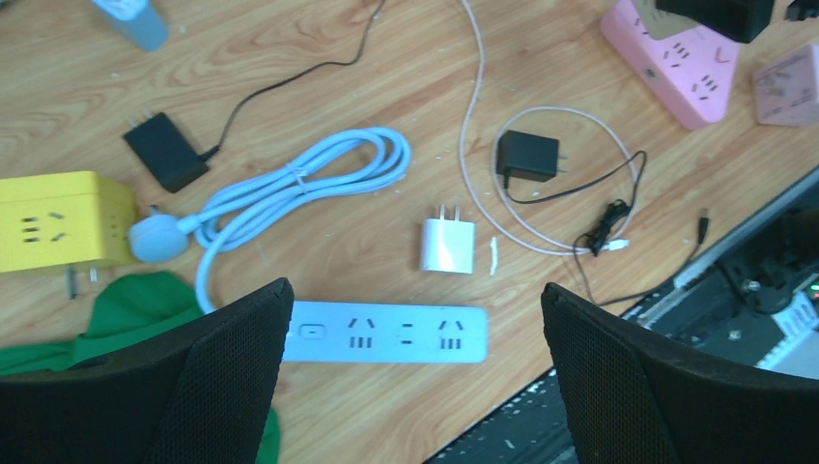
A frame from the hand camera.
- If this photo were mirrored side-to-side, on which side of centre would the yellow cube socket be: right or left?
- Right
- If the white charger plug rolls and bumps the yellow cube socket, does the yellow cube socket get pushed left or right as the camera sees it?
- Left
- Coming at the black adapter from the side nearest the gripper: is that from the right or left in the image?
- Left
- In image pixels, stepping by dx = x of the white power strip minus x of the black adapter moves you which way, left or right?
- Left
